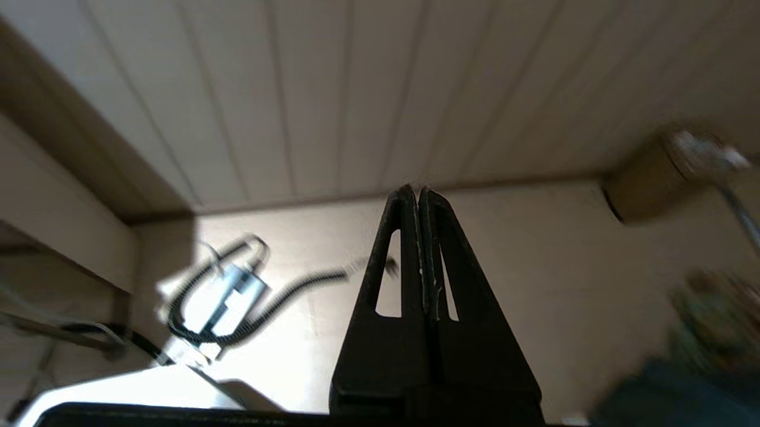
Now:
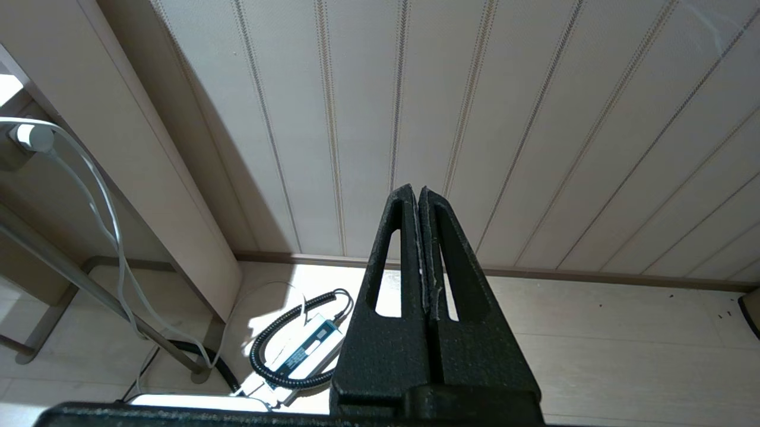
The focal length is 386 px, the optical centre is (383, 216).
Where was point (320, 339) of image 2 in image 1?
[239, 289]
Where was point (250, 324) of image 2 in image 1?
[158, 287]
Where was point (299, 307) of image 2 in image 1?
[209, 261]
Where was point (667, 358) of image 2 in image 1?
[548, 243]
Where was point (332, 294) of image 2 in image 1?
[244, 242]
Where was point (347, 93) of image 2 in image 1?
[212, 25]
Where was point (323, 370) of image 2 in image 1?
[250, 319]
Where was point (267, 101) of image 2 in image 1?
[113, 42]
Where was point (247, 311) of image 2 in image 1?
[152, 276]
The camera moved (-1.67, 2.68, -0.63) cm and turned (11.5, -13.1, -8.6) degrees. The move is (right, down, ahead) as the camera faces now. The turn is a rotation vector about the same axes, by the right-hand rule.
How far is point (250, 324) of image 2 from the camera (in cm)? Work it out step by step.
Match in image 1: (158, 287)
Lens distortion: small
Corrected for the turn = (158, 287) rotated by (-11.5, 13.1, 8.6) degrees = (244, 332)
Disparity in y = 332 - 324 = 8 px, too small to triangulate
Depth by eye ≈ 105.0 cm
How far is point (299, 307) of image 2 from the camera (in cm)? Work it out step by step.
Match in image 1: (209, 261)
Lens distortion: small
Corrected for the turn = (209, 261) rotated by (-11.5, 13.1, 8.6) degrees = (292, 316)
Disparity in y = 316 - 307 = 9 px, too small to triangulate
Depth by eye ≈ 107.0 cm
